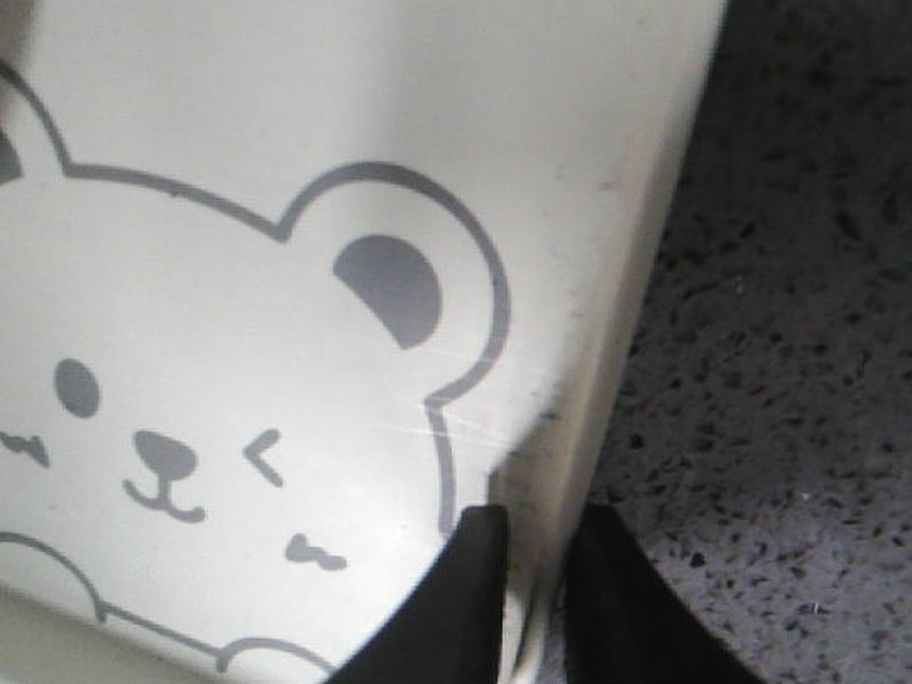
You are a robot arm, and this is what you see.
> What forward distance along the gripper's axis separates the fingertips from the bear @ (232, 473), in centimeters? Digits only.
2.8
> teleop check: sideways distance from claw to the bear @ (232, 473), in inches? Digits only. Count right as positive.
-2.1
